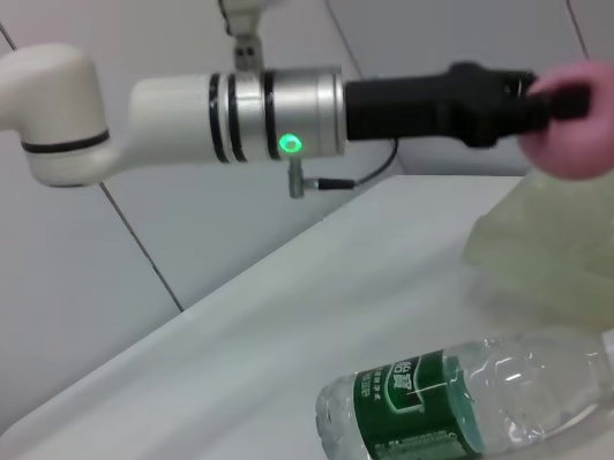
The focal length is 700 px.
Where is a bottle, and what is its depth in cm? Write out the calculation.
Position in the image: (471, 400)
Endpoints: (469, 343), (493, 453)
Apparent size = sqrt((493 - 469)^2 + (453 - 343)^2) = 113 px
True size ≈ 6.0 cm
Distance = focal length * true size / apparent size = 700 * 6.0 / 113 = 37.2 cm
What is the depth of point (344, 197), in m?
0.959
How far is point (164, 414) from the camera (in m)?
0.649
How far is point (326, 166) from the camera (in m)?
0.936
